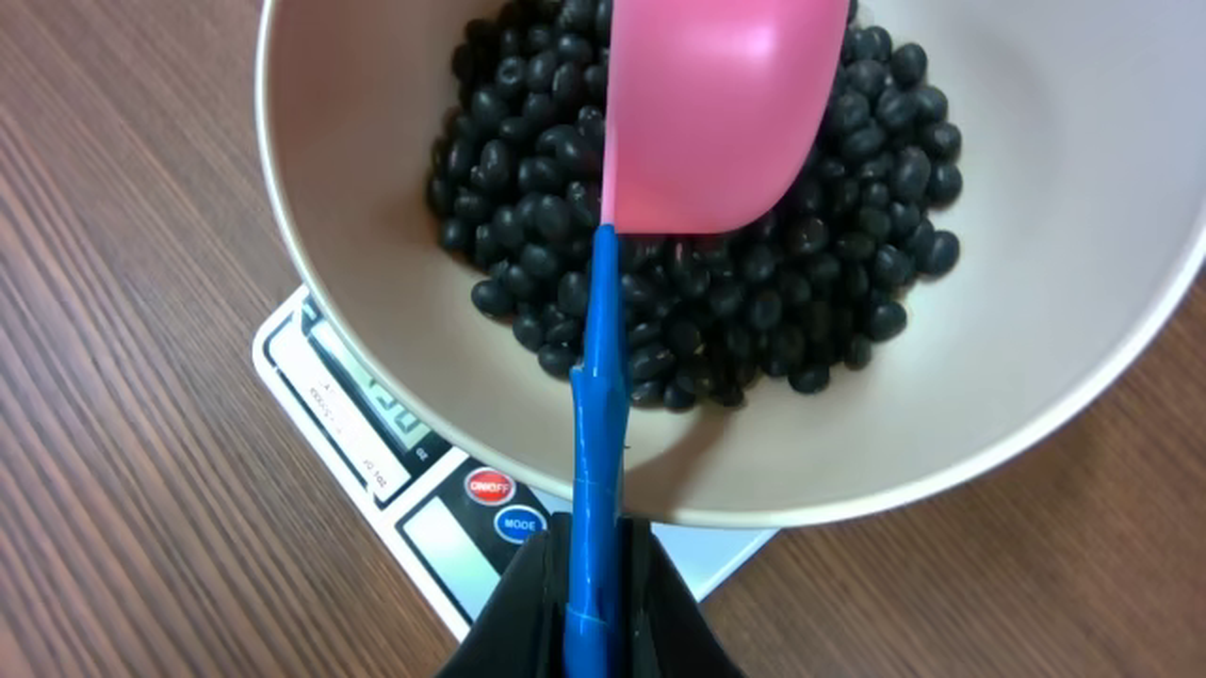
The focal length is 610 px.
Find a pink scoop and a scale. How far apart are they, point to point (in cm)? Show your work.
Pink scoop: at (722, 72), depth ≈ 8.8 cm
Scale: at (455, 516), depth ≈ 18.1 cm
Difference in the image plane ≈ 11.0 cm
Depth difference = 18.1 − 8.8 = 9.3 cm
Total distance = √(difference in the image plane² + depth difference²) = √(11.0² + 9.3²) = 14.4 cm
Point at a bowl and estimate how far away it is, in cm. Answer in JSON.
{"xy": [1065, 76], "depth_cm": 12.8}
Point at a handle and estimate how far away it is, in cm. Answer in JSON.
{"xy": [600, 385], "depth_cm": 7.8}
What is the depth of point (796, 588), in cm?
18.6
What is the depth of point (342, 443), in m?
0.189
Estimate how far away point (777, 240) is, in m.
0.150
